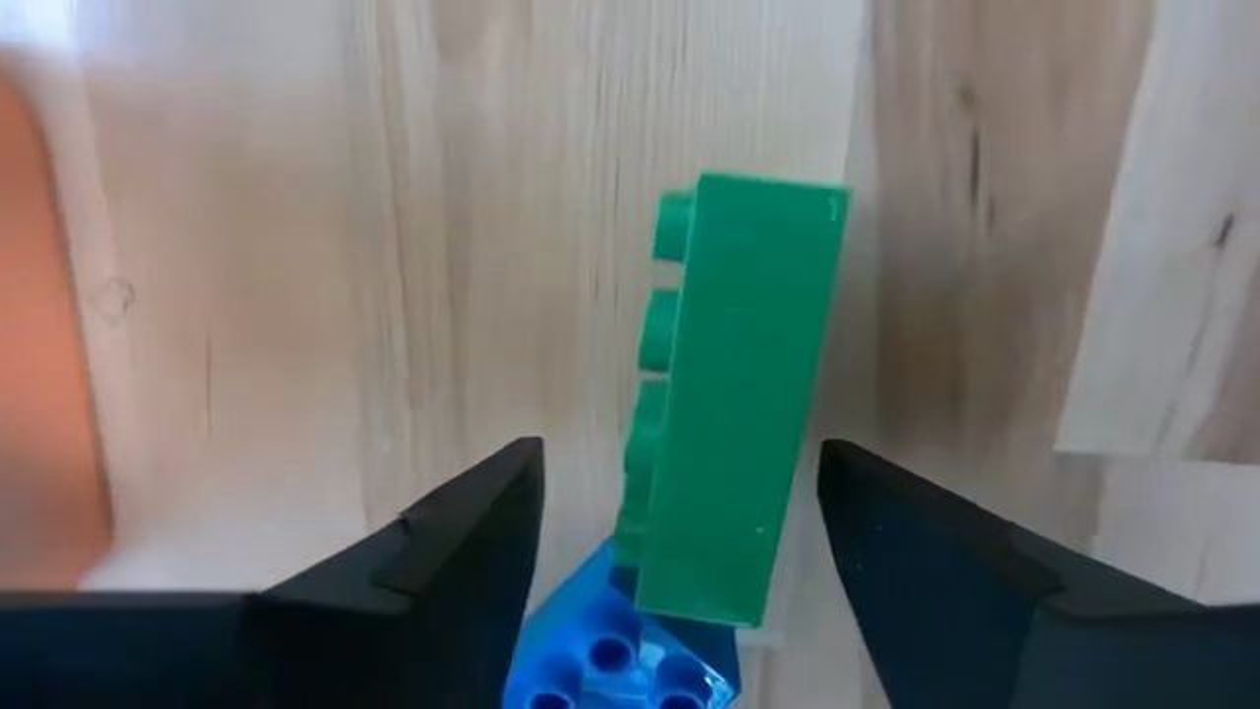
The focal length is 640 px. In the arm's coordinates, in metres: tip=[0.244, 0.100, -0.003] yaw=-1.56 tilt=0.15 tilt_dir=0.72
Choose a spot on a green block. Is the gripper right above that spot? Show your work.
Green block: pixel (733, 394)
Going straight down, the gripper lands at: (693, 471)
Gap right in the picture ≈ 0.005 m
Gap up in the picture ≈ 0.019 m
Picture right, in the arm's axes = (cos(yaw), sin(yaw)) = (cos(-1.56), sin(-1.56)) = (0.011, -1.000)
Picture up, in the arm's axes = (-sin(yaw), cos(yaw)) = (1.000, 0.011)
Move = gap right * picture right + gap up * picture up = 0.005 * (0.011, -1.000) + 0.019 * (1.000, 0.011) = (0.019, -0.005) m
Target = tip + move = (0.244, 0.100) + (0.019, -0.005) = (0.263, 0.095) m
Distance to move = sqrt(0.019^2 + (-0.005)^2) = 0.01965 m
Lined up (within 0.02 m)? 0.01965 < 0.02, so yes
